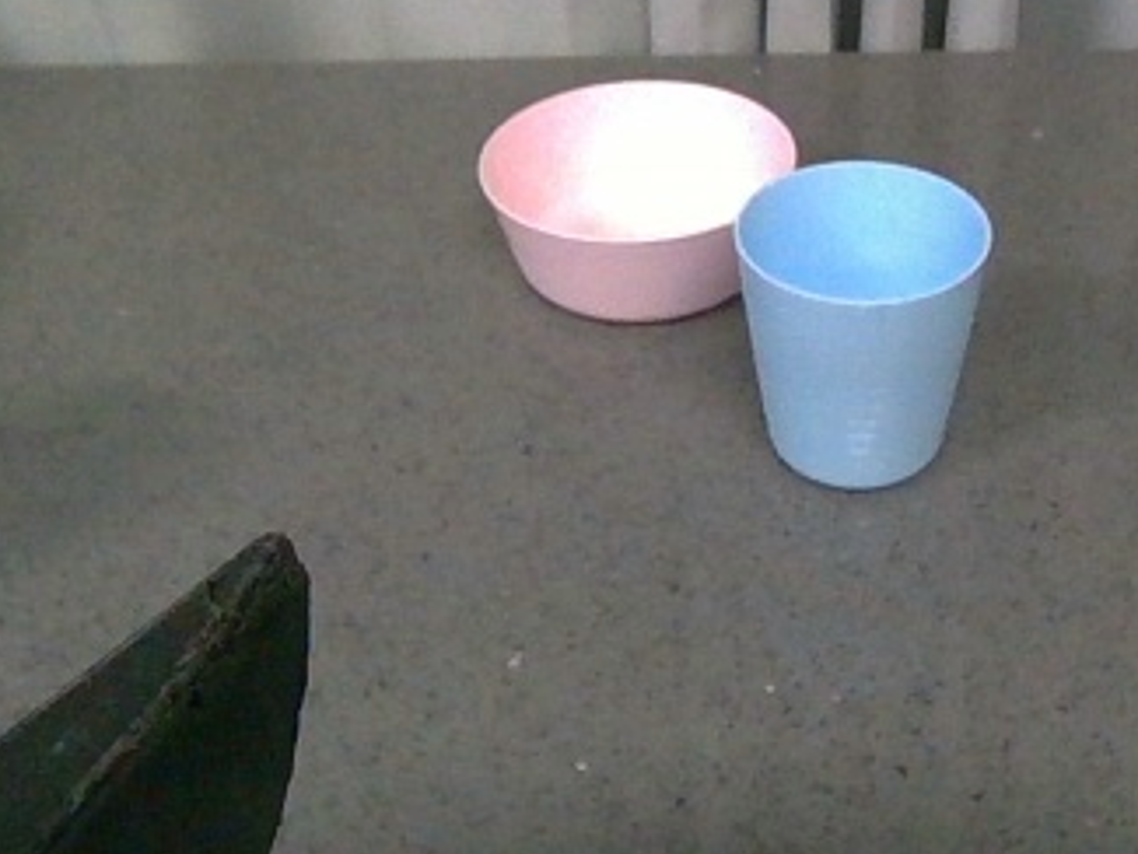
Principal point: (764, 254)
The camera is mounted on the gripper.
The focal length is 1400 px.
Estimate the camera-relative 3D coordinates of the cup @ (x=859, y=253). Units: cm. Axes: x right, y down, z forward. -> [3.1, 0.0, 45.5]
